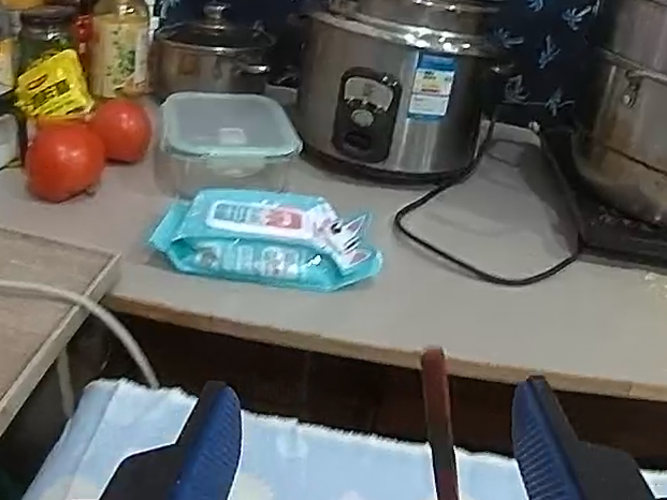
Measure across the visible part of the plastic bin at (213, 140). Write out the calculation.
Real size ≈ 14.8 cm
Opposite edges: (159, 144), (300, 144)
Size in the image = 300 - 159 = 141 px
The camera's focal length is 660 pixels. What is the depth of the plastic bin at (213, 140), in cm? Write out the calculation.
Distance = focal length × real size / size in the image = 660 × 14.8 / 141 = 69.3 cm
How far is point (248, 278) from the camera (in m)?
0.561
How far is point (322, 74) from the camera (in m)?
0.758
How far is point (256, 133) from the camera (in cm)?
70.1
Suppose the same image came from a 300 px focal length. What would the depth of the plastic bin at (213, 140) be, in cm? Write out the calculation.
Distance = focal length × real size / size in the image = 300 × 14.8 / 141 = 31.5 cm
